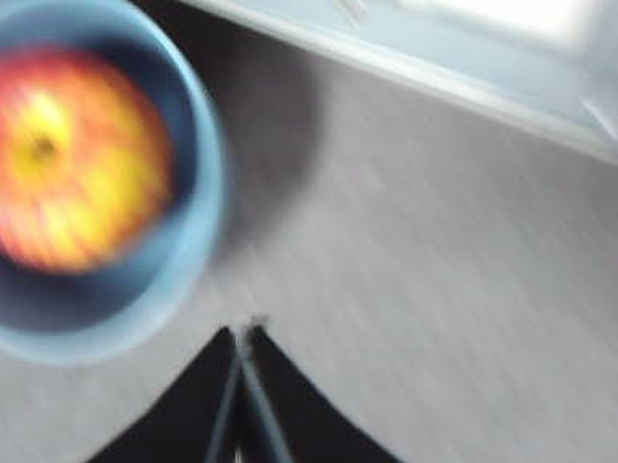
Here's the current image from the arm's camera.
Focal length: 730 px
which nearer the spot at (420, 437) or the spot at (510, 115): The spot at (510, 115)
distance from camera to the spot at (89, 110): 9.2in
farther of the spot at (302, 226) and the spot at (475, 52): The spot at (302, 226)
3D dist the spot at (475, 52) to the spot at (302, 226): 3.6in
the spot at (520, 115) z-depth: 8.2in
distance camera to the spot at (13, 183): 9.1in
